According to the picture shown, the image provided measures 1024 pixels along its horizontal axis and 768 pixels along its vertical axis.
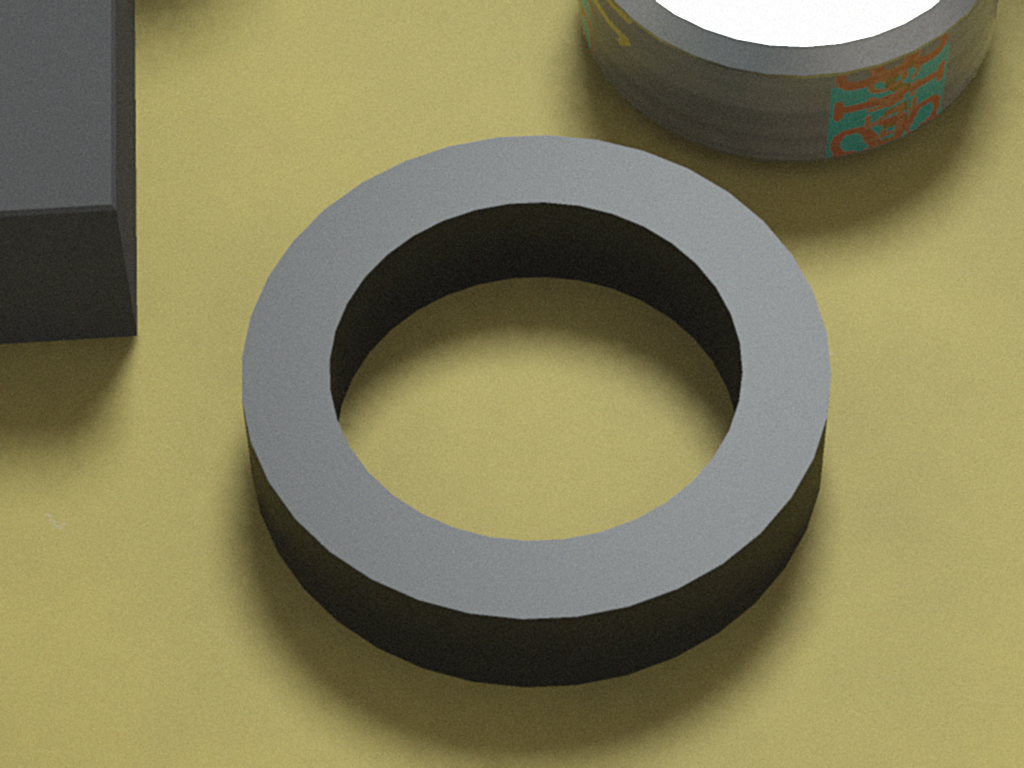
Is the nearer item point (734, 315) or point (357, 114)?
point (734, 315)

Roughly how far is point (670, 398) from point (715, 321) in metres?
0.018

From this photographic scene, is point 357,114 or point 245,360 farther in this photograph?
point 357,114

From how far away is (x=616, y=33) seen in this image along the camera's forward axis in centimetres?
72.6

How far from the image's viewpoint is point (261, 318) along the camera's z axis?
0.685m

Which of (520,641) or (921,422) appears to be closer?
(520,641)

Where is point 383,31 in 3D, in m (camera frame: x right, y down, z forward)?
(-0.026, -0.072, 0.756)

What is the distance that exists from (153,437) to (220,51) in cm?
9.5

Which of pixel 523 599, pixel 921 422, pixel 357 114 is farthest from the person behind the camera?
pixel 357 114

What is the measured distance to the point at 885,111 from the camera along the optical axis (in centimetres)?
72.2

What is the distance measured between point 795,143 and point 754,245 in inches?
1.54

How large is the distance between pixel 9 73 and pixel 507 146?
0.313ft

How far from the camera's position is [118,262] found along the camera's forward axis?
0.692 meters

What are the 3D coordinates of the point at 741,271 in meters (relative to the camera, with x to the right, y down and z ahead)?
(0.043, -0.021, 0.690)

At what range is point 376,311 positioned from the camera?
70.3 cm

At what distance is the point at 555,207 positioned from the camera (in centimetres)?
70.1

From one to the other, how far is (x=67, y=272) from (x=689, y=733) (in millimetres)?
146

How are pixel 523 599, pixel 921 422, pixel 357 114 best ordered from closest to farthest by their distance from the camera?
pixel 523 599
pixel 921 422
pixel 357 114

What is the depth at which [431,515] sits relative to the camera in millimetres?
688

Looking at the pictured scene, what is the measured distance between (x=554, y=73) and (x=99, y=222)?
0.371 feet

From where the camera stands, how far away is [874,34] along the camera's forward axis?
2.322 feet

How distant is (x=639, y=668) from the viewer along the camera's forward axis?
2.191 ft

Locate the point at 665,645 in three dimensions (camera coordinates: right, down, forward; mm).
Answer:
(28, 47, 665)
